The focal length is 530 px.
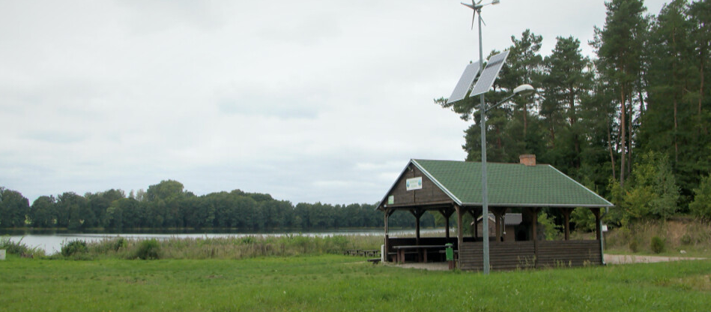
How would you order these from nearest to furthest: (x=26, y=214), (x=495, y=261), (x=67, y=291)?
(x=67, y=291)
(x=495, y=261)
(x=26, y=214)

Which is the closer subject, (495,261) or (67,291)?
(67,291)

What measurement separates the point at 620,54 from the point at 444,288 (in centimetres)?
2979

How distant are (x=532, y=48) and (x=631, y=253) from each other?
2309cm

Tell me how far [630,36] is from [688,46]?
12.6ft

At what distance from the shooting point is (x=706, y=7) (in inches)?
1174

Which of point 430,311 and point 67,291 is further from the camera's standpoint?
point 67,291

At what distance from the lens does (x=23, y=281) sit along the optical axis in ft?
46.5

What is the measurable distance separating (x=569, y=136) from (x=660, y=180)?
11.7 m

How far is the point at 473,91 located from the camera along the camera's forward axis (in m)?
15.5

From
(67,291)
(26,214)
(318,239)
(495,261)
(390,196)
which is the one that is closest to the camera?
(67,291)

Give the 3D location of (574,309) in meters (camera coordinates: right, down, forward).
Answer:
(3.57, 2.50, 8.61)

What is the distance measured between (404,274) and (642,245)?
670 inches

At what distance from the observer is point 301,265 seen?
20790 mm

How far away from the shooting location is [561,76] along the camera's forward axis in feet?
141

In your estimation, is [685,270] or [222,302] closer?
[222,302]

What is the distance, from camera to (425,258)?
855 inches

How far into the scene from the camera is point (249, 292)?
10.6m

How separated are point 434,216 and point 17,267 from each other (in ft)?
112

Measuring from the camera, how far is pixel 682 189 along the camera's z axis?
32.3 m

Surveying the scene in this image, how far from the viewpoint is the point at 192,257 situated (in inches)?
1020

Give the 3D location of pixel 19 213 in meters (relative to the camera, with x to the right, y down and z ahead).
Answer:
(-50.09, 8.54, 78.04)

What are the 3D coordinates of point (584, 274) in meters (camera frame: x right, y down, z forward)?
(5.52, 2.85, 12.74)
